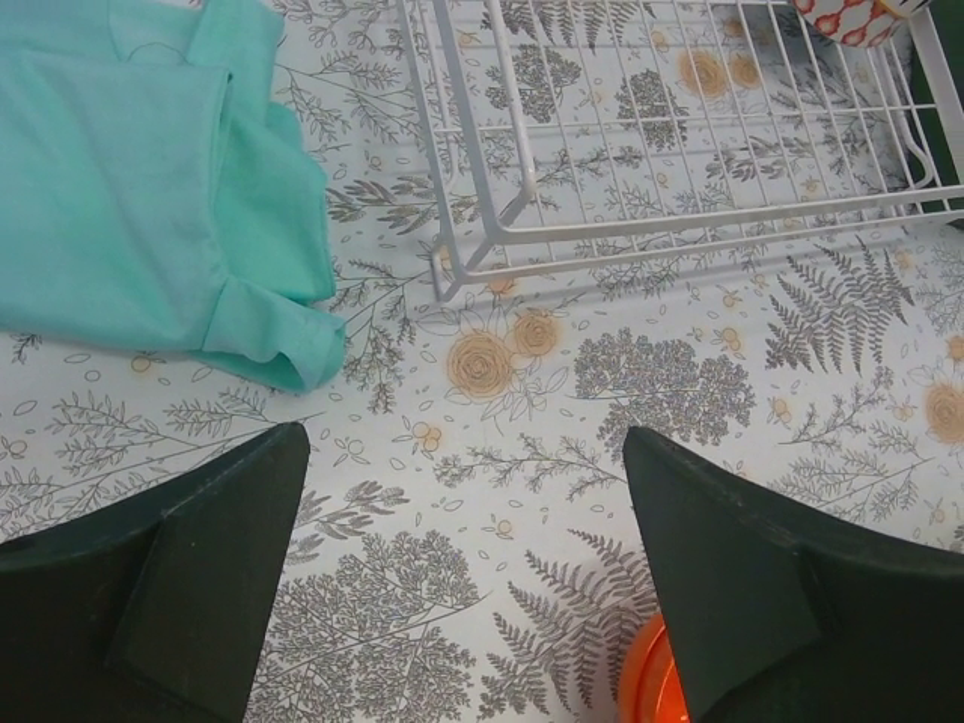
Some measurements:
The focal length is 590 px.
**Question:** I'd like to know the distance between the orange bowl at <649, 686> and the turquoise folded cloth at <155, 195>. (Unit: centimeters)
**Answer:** 32.4

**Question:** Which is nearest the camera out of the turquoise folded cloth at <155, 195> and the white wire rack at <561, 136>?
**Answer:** turquoise folded cloth

